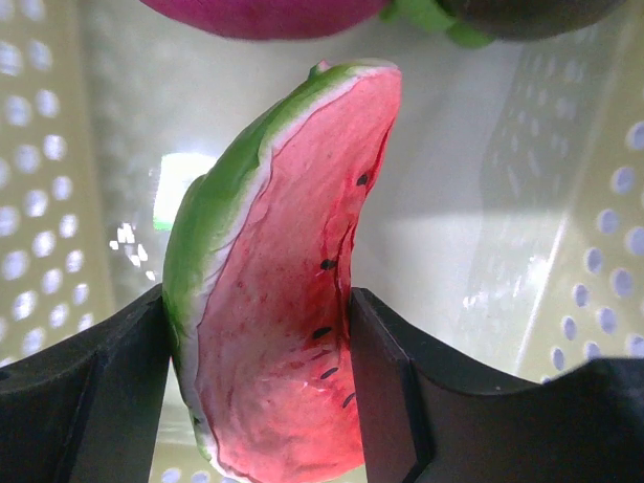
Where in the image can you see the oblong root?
[260,8]

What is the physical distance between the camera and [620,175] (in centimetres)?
15.7

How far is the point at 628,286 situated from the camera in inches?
6.01

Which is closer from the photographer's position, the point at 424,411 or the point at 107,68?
the point at 424,411

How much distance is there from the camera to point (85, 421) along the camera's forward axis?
74mm

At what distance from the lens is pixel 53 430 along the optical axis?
0.209 ft

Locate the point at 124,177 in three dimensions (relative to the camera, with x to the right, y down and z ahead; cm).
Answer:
(-8.0, -2.6, 17.7)

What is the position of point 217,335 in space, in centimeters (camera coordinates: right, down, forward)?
(-2.6, 2.3, 11.0)

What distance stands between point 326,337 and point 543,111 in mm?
115

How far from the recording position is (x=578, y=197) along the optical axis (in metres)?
0.179

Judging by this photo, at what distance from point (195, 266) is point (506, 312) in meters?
0.153

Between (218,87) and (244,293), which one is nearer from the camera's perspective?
(244,293)

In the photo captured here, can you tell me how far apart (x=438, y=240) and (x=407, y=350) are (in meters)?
0.106

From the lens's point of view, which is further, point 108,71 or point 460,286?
point 460,286

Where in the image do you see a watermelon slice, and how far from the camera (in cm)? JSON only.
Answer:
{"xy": [287, 241], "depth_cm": 11.1}

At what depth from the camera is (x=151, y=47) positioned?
15.8cm

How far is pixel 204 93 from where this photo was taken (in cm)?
16.5

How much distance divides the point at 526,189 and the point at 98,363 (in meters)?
0.163

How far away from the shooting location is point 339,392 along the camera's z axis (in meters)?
0.138
